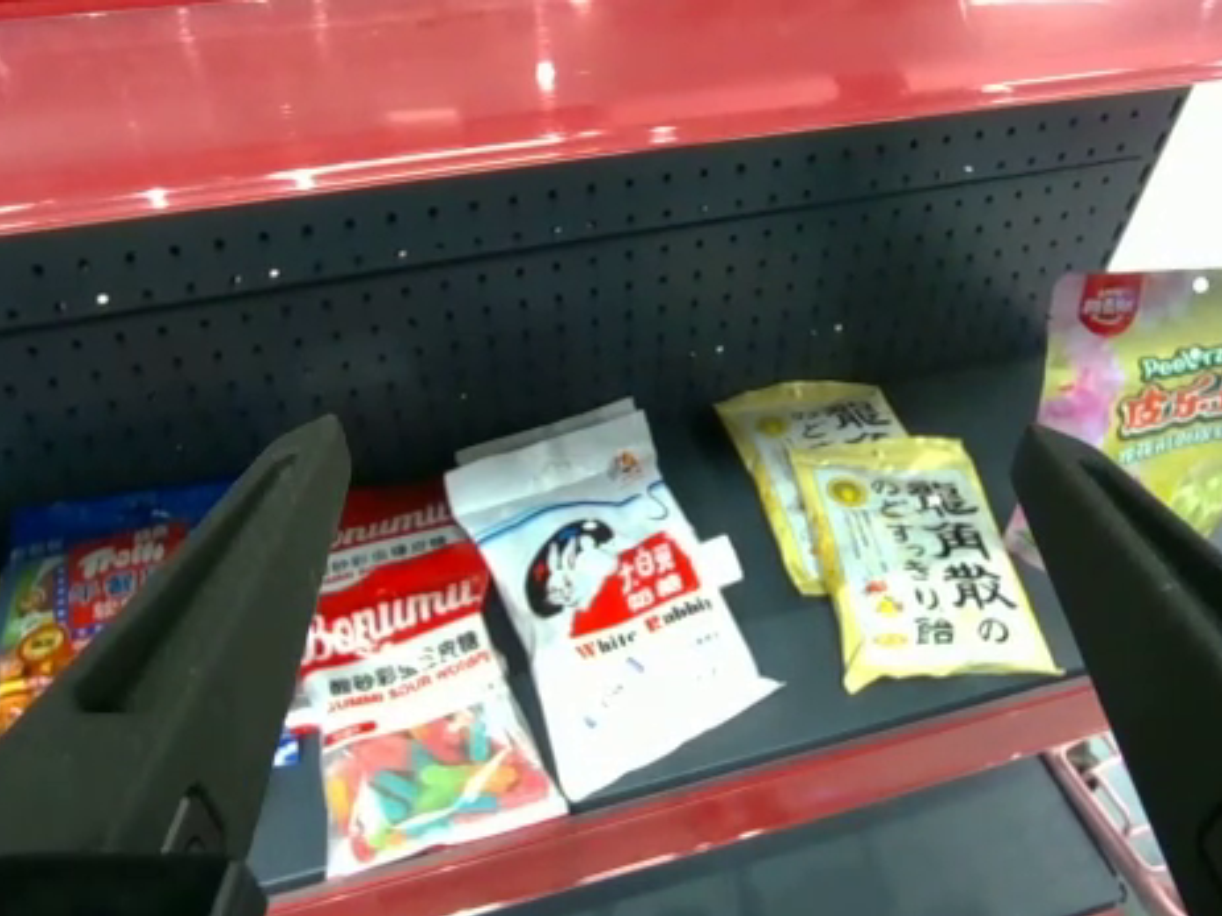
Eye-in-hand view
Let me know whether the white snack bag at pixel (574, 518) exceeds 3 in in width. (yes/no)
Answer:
Yes.
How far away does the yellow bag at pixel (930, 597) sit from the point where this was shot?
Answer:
Roughly 21.0 in.
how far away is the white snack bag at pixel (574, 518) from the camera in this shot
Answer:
Somewhere near 21.4 in.
